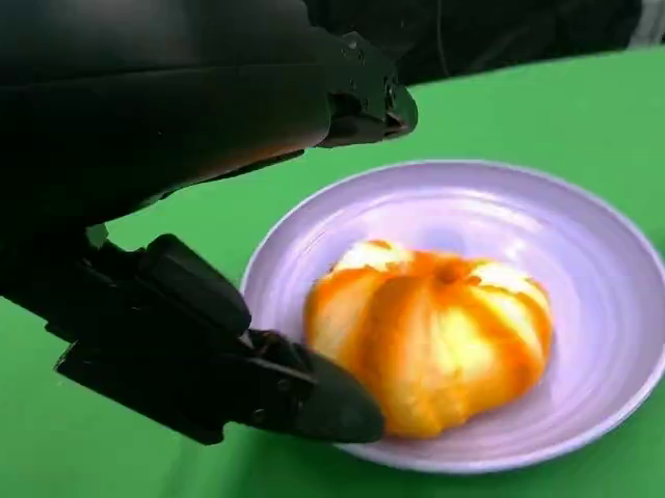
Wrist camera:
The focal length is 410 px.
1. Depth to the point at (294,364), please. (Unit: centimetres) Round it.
roughly 11 centimetres
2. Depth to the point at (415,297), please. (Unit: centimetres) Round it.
roughly 16 centimetres
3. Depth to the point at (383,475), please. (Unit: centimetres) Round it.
roughly 16 centimetres
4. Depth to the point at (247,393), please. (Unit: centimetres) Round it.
roughly 10 centimetres
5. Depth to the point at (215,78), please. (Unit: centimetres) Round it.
roughly 7 centimetres
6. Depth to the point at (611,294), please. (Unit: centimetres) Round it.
roughly 20 centimetres
